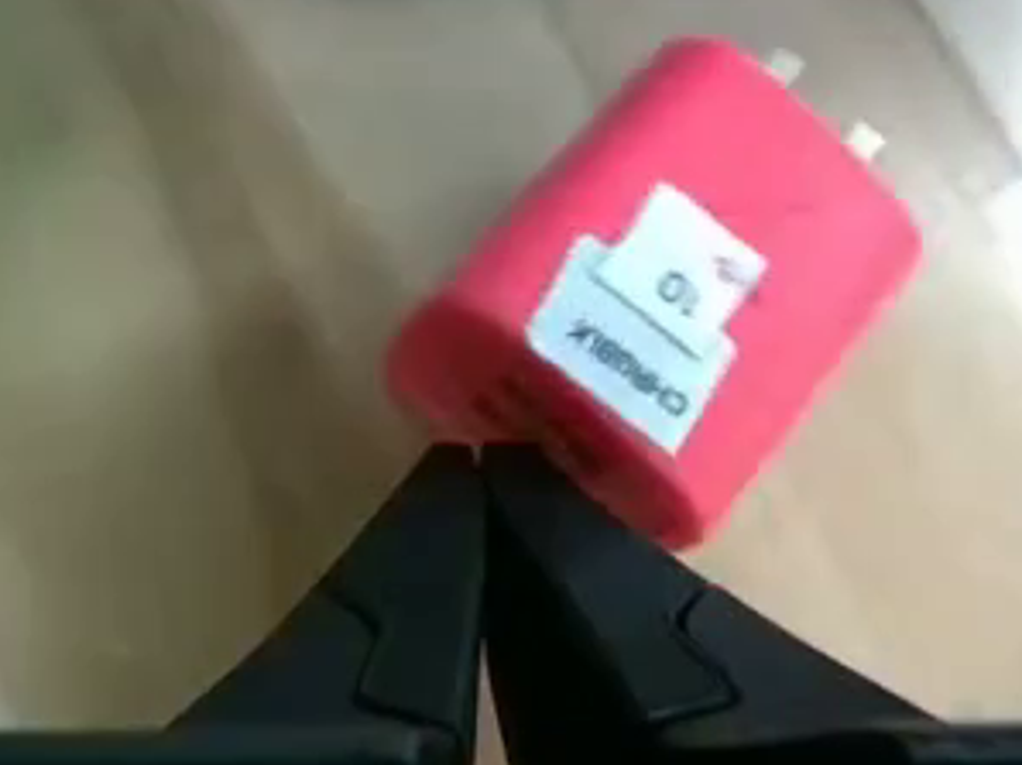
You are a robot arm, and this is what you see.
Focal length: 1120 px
1. I'm about to grab the pink-red cube at (x=660, y=331). How wide is it, in centimeters?
4.2 centimetres
2. Please tell me the depth of the pink-red cube at (x=660, y=331) as seen from the camera. In centimeters, please.
9.8 centimetres
